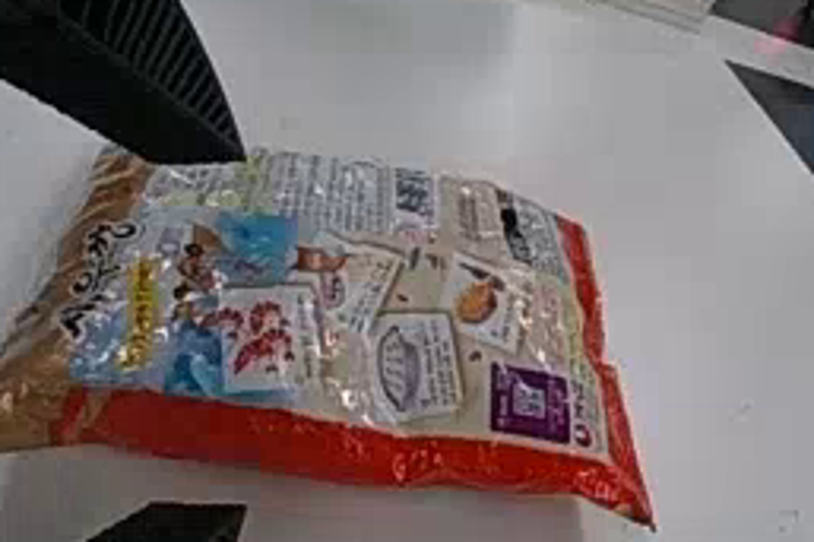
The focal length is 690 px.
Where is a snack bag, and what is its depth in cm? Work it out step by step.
Location: (308, 315)
Edge pixels: (41, 293), (601, 352)
Apparent span = √((601 − 41)² + (352 − 293)²) = 563 px
Actual span ≈ 19.8 cm
Depth = focal length × actual span / apparent span = 690 × 19.8 / 563 = 24.3 cm
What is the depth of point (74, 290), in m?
0.216
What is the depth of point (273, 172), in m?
0.271
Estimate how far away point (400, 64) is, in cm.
45.7
